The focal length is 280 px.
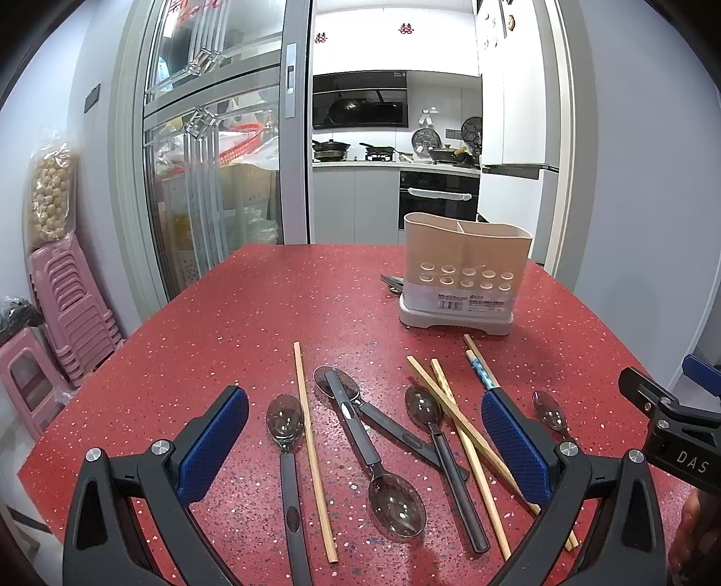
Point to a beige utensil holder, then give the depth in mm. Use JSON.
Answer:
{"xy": [464, 266], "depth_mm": 295}

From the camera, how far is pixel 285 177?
618 mm

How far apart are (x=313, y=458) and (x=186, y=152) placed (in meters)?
0.899

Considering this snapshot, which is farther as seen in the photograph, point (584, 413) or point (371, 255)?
point (371, 255)

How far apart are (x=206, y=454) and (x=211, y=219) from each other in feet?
2.765

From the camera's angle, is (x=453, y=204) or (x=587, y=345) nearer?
(x=587, y=345)

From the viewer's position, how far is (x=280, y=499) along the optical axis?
15.2cm

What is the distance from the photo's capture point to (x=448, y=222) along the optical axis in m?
0.339

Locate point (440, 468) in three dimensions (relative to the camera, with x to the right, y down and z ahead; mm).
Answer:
(56, 117, 175)

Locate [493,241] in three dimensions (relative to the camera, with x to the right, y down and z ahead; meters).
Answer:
(0.139, -0.072, 0.271)

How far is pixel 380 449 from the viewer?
194mm

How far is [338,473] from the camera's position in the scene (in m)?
0.174

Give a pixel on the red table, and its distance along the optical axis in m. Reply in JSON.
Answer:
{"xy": [252, 306], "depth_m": 0.392}

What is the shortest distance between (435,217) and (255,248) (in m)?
0.495

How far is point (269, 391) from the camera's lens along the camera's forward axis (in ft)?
0.805

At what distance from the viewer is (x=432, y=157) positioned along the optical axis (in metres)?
1.872

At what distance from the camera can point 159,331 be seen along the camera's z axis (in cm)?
32.7

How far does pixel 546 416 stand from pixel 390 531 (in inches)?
6.50

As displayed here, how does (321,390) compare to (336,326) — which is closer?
(321,390)
